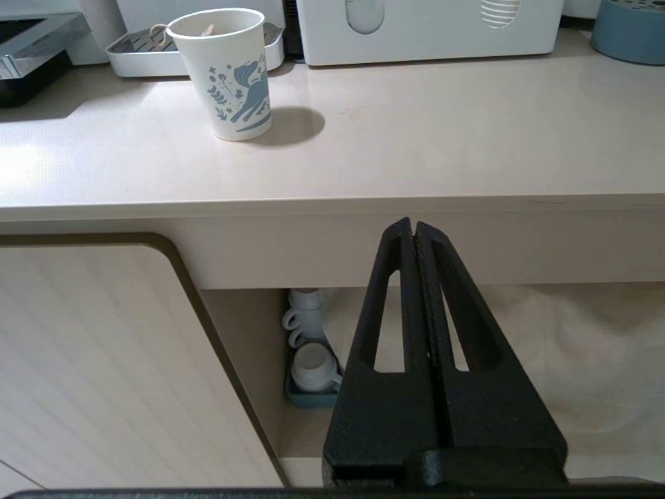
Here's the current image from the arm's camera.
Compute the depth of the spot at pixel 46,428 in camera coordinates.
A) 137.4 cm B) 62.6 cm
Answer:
B) 62.6 cm
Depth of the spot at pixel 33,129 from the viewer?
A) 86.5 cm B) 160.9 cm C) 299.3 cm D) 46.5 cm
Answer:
D) 46.5 cm
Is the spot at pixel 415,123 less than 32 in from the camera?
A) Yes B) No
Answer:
A) Yes
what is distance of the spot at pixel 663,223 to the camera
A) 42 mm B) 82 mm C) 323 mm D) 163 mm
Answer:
C) 323 mm
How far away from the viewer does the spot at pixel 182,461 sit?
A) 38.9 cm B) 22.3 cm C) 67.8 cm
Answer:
C) 67.8 cm
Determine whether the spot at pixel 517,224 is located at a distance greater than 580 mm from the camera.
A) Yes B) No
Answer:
B) No
